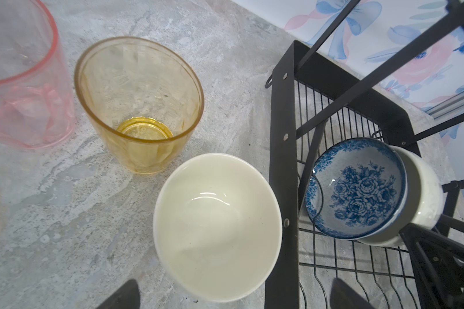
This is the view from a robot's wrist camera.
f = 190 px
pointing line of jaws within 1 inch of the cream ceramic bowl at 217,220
No.

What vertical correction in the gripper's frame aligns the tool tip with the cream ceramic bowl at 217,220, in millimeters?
In the gripper's own frame, the vertical correction needed to align with the cream ceramic bowl at 217,220 is 52 millimeters down.

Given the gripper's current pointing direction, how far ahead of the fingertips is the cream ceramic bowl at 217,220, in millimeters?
Approximately 116 millimeters.

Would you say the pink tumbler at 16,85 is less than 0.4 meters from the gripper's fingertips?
Yes.

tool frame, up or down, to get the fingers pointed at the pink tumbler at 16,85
To aim directly at the pink tumbler at 16,85, the end effector must shift, in its own frame, up.

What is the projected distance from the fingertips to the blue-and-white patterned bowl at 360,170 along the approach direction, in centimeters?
The blue-and-white patterned bowl at 360,170 is 17.4 centimeters ahead.

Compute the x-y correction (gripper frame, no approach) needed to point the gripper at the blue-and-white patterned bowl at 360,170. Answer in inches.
The gripper should go 6.7 inches right and 0.8 inches down.

